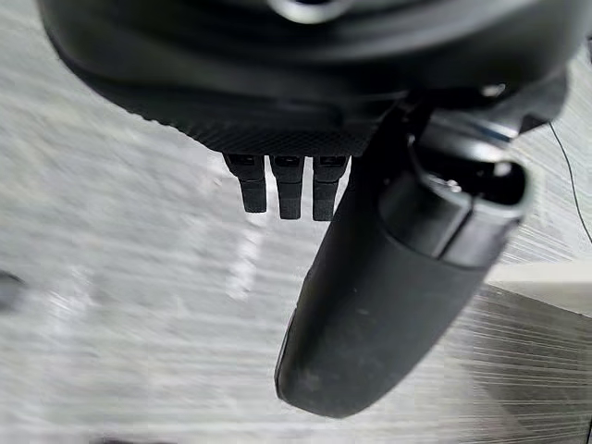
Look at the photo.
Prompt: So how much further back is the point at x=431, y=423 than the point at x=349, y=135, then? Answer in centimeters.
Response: about 72.7 cm

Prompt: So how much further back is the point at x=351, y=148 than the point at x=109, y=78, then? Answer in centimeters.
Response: about 2.7 cm

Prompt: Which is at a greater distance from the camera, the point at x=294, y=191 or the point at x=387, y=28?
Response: the point at x=294, y=191

